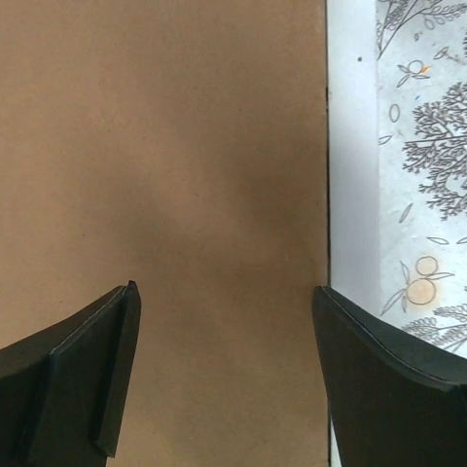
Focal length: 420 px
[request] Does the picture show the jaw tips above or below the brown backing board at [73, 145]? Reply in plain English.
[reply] In the picture, the jaw tips are below the brown backing board at [73, 145].
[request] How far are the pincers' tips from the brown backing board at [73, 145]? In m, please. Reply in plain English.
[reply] Distance from the claw tips to the brown backing board is estimated at 0.091 m.
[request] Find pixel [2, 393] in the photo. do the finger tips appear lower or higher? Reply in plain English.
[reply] In the photo, the finger tips appear higher than pixel [2, 393].
